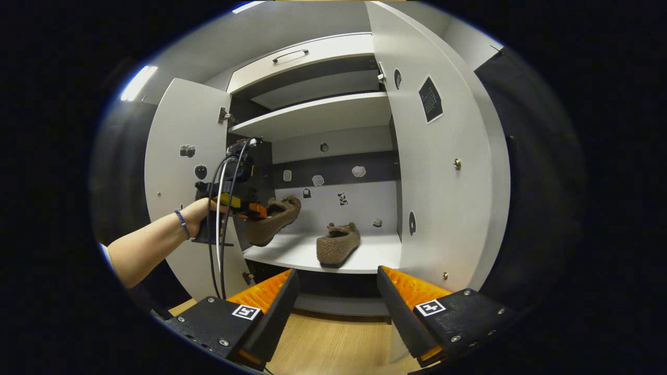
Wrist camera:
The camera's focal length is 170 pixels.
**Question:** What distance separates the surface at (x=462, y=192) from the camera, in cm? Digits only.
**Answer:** 9.0

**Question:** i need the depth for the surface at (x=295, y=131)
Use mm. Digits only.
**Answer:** 590

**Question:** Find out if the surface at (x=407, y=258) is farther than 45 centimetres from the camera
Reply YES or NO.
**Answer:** NO.

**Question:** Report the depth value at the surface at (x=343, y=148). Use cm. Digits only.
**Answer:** 63.0

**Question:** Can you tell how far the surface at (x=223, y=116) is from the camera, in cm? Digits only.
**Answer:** 40.7

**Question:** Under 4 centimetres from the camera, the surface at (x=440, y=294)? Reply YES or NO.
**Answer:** NO.

